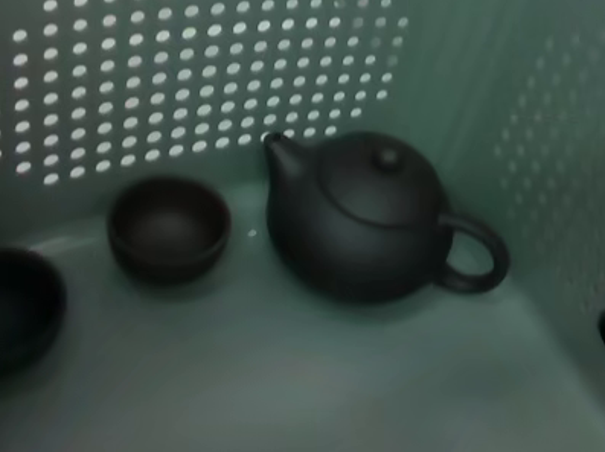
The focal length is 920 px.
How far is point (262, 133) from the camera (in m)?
0.406
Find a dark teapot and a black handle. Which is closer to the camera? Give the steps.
Dark teapot: pixel (361, 224), depth ≈ 37.4 cm
Black handle: pixel (460, 282), depth ≈ 41.3 cm
Comparison: 37.4 < 41.3
Closer to the camera: dark teapot
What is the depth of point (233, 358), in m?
0.368
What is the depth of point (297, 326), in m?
0.386
